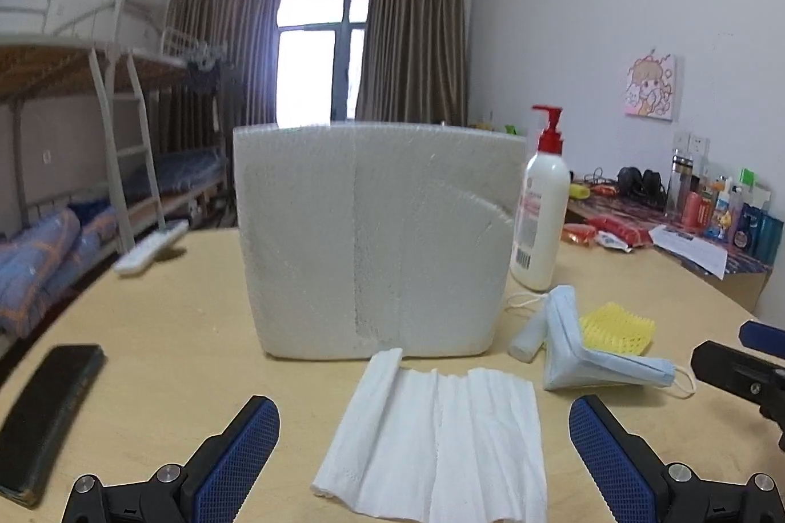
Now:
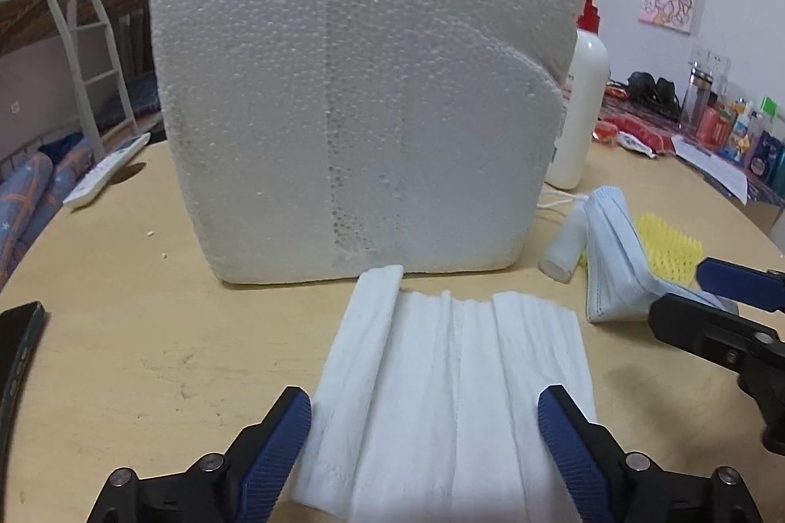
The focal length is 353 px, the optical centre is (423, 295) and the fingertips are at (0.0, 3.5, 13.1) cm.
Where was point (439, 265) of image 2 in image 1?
[429, 351]
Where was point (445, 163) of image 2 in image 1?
[431, 278]
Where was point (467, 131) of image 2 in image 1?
[445, 256]
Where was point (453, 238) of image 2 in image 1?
[438, 331]
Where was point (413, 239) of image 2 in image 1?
[410, 332]
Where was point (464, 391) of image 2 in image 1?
[444, 431]
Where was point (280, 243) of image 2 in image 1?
[316, 329]
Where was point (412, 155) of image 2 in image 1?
[409, 273]
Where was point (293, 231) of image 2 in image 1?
[326, 321]
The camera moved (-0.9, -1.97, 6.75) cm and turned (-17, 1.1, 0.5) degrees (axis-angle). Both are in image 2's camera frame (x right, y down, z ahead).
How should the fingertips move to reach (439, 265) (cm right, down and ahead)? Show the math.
Same point in image 1: (429, 351)
Lens distortion: too large to triangulate
Depth by eye ≈ 18.7 cm
Right of the camera = (x − centre x) × depth ÷ focal length = (439 − 423) × 18.7 ÷ 353 = 0.8 cm
Down from the camera = (y − centre y) × depth ÷ focal length = (265 − 295) × 18.7 ÷ 353 = -1.6 cm
From the fingertips = (right, down, depth) − fingertips = (0.8, -1.6, 18.7) − (0.0, 3.5, 13.1) = (0.8, -5.1, 5.6) cm
Between the fingers? no
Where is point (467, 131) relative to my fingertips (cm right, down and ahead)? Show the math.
Same point in image 1: (445, 256)
Lens distortion: too large to triangulate
Depth by eye ≈ 13.4 cm
Right of the camera ≈ 1.8 cm
Down from the camera ≈ -6.8 cm
From the fingertips = (right, down, depth) − fingertips = (1.8, -6.8, 13.4) − (0.0, 3.5, 13.1) = (1.8, -10.3, 0.3) cm
Between the fingers? no
